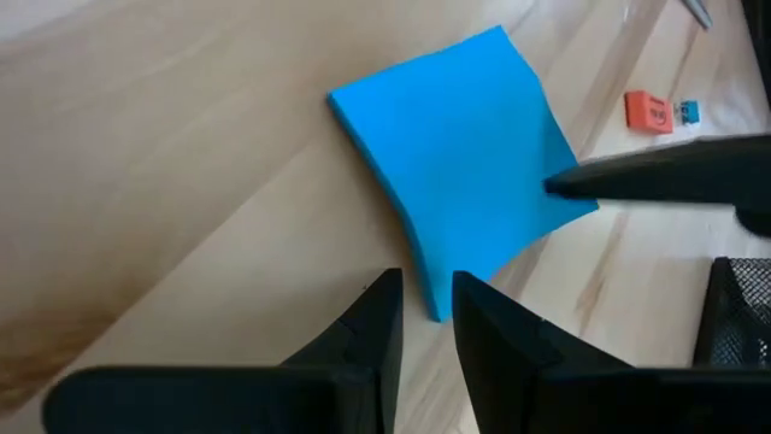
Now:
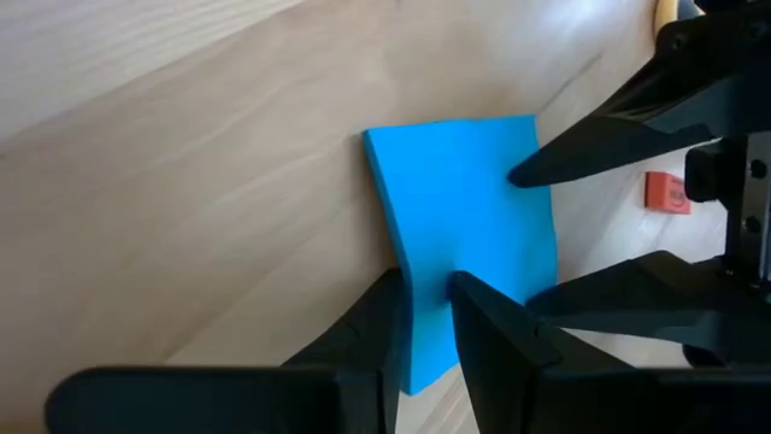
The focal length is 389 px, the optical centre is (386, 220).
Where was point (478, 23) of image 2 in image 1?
out of view
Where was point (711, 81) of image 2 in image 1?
out of view
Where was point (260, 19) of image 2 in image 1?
out of view
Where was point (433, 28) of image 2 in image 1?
out of view
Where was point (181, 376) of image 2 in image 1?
on the gripper
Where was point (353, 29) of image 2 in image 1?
out of view
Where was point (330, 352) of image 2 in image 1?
on the gripper
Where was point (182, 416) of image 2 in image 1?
on the gripper
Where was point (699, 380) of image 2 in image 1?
on the gripper
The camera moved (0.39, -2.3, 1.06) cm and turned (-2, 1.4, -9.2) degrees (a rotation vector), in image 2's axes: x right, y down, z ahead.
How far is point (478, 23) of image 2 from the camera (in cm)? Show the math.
Match in image 1: out of view, so can't triangulate
Estimated depth ~ 12.3 cm
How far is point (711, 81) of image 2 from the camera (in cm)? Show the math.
Match in image 1: out of view, so can't triangulate
Estimated depth ~ 10.2 cm
